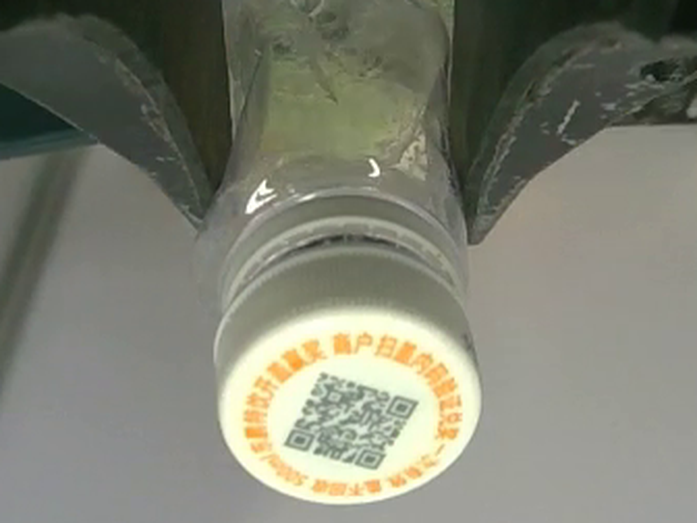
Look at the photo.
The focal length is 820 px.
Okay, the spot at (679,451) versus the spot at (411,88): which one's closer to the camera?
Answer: the spot at (411,88)
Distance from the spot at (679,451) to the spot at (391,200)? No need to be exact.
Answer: Somewhere around 22 inches.
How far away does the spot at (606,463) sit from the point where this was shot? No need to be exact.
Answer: It's roughly 23 inches from the lens.
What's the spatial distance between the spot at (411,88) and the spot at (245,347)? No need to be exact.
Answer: Looks like 2 inches.
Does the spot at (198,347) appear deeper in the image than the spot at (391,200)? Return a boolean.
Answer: True
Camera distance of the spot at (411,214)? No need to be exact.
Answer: Its depth is about 4 inches.
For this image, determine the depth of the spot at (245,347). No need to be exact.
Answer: It's roughly 4 inches from the lens.
